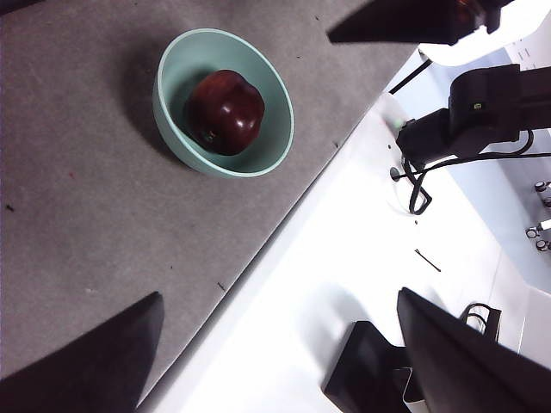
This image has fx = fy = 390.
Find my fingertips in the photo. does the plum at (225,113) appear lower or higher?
Higher.
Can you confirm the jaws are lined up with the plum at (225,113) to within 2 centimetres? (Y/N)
N.
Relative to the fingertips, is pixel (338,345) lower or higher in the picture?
Lower.
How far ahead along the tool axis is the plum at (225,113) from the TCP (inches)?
Approx. 8.2 inches.
